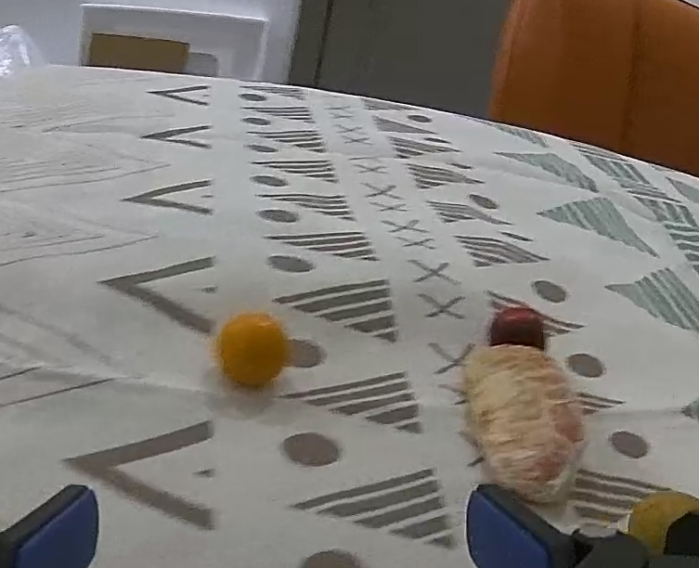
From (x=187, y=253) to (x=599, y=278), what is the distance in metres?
0.20

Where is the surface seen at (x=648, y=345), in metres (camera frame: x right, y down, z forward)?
(0.141, 0.027, 0.302)

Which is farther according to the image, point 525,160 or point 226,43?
point 226,43

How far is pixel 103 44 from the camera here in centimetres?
152.9

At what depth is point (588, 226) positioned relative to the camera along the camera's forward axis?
40.1 cm

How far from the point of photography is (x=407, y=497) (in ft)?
0.66

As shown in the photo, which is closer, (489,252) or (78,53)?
(489,252)

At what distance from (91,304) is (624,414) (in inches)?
8.24

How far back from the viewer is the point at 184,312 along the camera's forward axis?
0.810 feet

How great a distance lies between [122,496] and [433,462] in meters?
0.10

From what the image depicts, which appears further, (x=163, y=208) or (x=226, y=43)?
(x=226, y=43)

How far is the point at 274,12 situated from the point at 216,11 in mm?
140

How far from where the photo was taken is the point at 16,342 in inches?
8.41

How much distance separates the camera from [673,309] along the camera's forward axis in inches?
13.40

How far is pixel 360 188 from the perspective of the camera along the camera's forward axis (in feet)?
1.23

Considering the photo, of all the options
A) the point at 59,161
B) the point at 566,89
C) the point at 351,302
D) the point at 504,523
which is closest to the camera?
the point at 504,523

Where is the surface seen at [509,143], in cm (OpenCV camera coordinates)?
(12.0, -10.6, 50.3)

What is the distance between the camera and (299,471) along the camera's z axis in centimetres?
20.1

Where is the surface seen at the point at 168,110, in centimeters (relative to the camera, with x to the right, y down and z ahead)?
(-11.6, -11.4, 43.0)

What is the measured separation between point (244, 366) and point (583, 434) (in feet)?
0.37

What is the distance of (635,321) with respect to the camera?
316 millimetres

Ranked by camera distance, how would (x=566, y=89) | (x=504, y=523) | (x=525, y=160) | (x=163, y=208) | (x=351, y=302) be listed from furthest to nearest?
(x=566, y=89), (x=525, y=160), (x=163, y=208), (x=351, y=302), (x=504, y=523)

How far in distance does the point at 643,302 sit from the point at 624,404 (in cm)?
9.4
